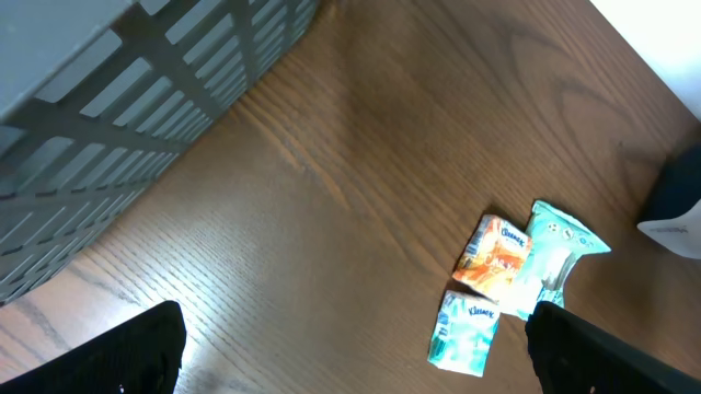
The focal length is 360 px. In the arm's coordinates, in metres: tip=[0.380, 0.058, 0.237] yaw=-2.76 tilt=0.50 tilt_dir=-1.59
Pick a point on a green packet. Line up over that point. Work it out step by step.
Green packet: at (468, 313)
Where the gripper would land: (295, 233)
Offset right in the image: about 0.162 m
Offset up in the image: about -0.076 m
Image right, in the arm's axes = (cos(yaw), sin(yaw)) = (cos(-2.76), sin(-2.76)) = (-0.928, -0.372)
Image up, in the arm's axes = (-sin(yaw), cos(yaw)) = (0.372, -0.928)
Move = offset right * image right + offset up * image up = 0.162 * (-0.928, -0.372) + (-0.076) * (0.372, -0.928) = (-0.179, 0.010) m
Goal = tip + move = (0.380, 0.058) + (-0.179, 0.010) = (0.201, 0.068) m
Length of the move = sqrt((-0.179)^2 + 0.010^2) = 0.179 m
Lined up before the move (within 0.02 m)? 0.179 >= 0.02, so no
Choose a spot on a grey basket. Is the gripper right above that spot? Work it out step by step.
Grey basket: at (107, 120)
Where the gripper would land: (295, 233)
Offset right in the image: about -0.081 m
Offset up in the image: about 0.062 m
Image right, in the arm's axes = (cos(yaw), sin(yaw)) = (cos(-2.76), sin(-2.76)) = (-0.928, -0.372)
Image up, in the arm's axes = (-sin(yaw), cos(yaw)) = (0.372, -0.928)
Move = offset right * image right + offset up * image up = -0.081 * (-0.928, -0.372) + 0.062 * (0.372, -0.928) = (0.098, -0.027) m
Goal = tip + move = (0.380, 0.058) + (0.098, -0.027) = (0.478, 0.031) m
Length of the move = sqrt(0.098^2 + (-0.027)^2) = 0.102 m
Lined up (within 0.02 m)? 0.102 >= 0.02, so no
